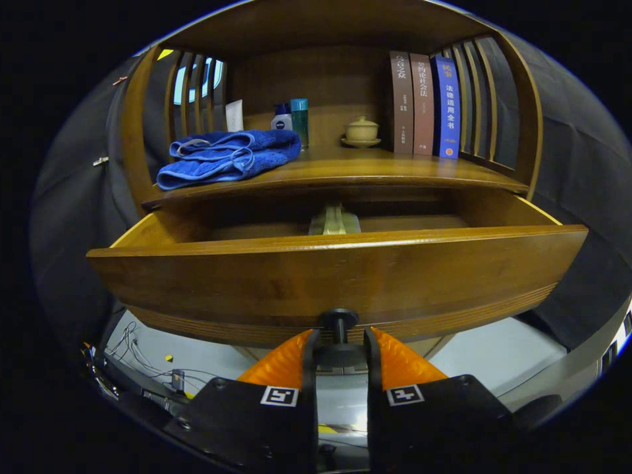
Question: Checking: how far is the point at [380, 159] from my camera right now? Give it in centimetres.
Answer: Relative to the camera, the point at [380, 159] sits at a depth of 28.6 cm.

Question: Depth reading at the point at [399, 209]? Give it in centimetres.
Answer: Along the camera's viewing axis, the point at [399, 209] is 34.3 cm out.

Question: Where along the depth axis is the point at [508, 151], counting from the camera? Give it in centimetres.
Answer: The point at [508, 151] appears at a camera distance of 20.6 cm.

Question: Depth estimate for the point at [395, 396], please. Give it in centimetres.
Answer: The image puts the point at [395, 396] at a depth of 5.4 cm.

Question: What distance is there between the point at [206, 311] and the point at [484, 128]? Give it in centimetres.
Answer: The distance of the point at [206, 311] from the point at [484, 128] is about 48.0 cm.

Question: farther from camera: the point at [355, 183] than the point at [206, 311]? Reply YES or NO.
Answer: YES

